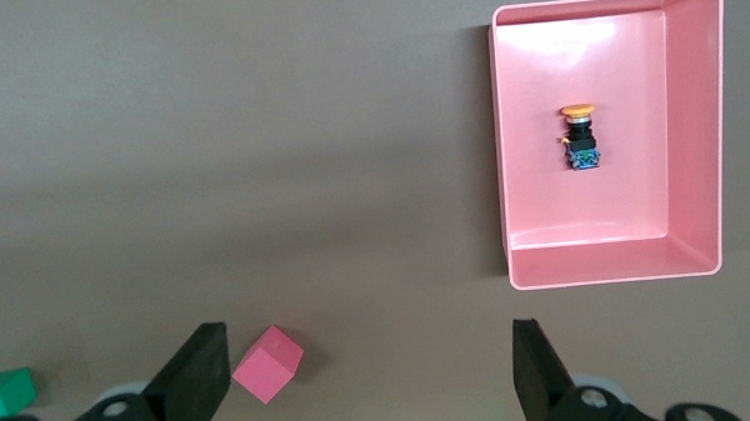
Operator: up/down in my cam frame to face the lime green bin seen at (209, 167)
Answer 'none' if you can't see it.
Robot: none
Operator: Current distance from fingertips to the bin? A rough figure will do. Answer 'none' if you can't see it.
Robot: About 0.40m
